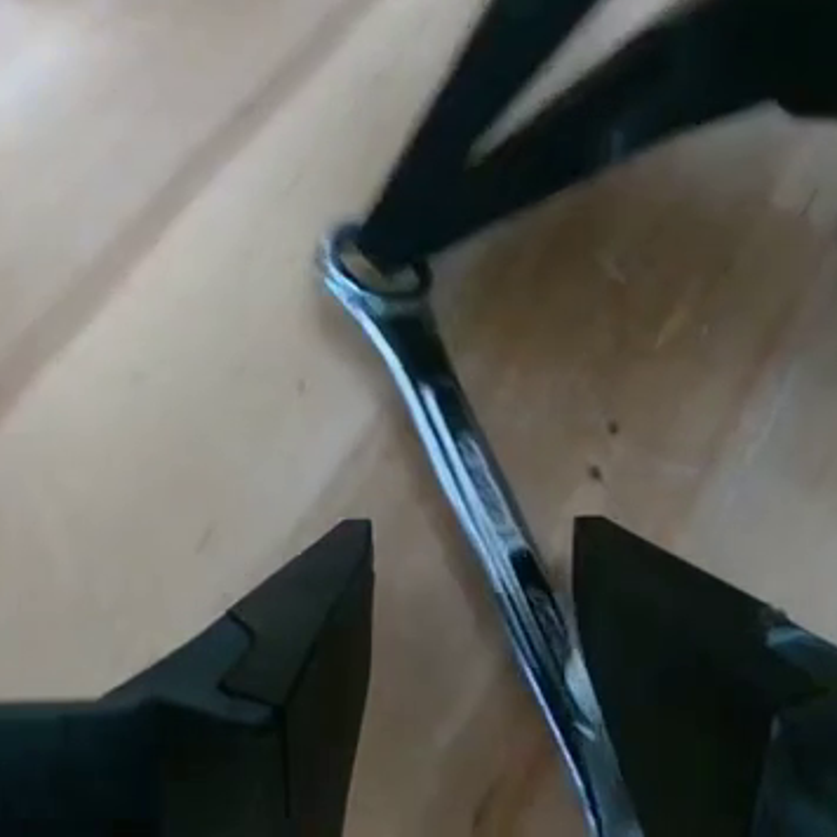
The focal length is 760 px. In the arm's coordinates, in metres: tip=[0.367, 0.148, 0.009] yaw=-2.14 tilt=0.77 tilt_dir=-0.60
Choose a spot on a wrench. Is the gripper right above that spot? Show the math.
Wrench: at (382, 297)
Where the gripper would land: (464, 557)
Gap right in the picture ≈ -0.013 m
Gap up in the picture ≈ 0.044 m
Picture right, in the arm's axes = (cos(yaw), sin(yaw)) = (cos(-2.14), sin(-2.14)) = (-0.539, -0.842)
Picture up, in the arm's axes = (-sin(yaw), cos(yaw)) = (0.842, -0.539)
Move = gap right × picture right + gap up × picture up = -0.013 × (-0.539, -0.842) + 0.044 × (0.842, -0.539) = (0.044, -0.013) m
Target = tip + move = (0.367, 0.148) + (0.044, -0.013) = (0.411, 0.135) m
Distance to move = √(0.044² + (-0.013)²) = 0.046 m
Lined up (within 0.02 m)? 0.046 ≥ 0.02, so no
